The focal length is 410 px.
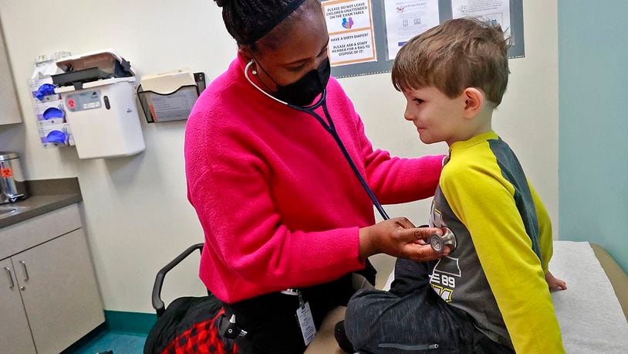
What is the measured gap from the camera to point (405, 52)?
2.97ft

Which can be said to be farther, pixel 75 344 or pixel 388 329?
pixel 75 344

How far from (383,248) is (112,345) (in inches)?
83.6

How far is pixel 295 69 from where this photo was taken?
904 millimetres

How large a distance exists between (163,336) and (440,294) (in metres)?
1.09

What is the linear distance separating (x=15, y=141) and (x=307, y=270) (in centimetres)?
234

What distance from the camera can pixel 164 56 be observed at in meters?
2.01

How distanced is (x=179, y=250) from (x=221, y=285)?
1284mm

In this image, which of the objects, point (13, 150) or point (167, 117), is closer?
point (167, 117)

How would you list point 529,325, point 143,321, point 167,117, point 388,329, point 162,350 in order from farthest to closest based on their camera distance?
1. point 143,321
2. point 167,117
3. point 162,350
4. point 388,329
5. point 529,325

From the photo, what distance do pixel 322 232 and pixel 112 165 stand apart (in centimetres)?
173

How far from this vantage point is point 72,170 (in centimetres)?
235

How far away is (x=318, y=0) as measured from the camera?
2.93 feet

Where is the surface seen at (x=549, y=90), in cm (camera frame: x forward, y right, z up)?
(154, 88, 32)

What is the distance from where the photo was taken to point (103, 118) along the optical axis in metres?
2.00

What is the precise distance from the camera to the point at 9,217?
1967 millimetres

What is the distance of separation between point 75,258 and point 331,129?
6.48 feet

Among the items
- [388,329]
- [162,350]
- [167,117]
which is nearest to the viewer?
[388,329]

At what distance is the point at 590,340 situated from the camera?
919mm

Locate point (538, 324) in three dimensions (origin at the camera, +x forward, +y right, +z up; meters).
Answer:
(0.70, 0.38, -0.25)

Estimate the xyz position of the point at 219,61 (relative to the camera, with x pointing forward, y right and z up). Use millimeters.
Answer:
(1936, -442, 540)

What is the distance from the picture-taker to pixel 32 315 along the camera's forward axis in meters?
2.09

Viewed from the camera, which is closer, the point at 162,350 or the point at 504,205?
the point at 504,205
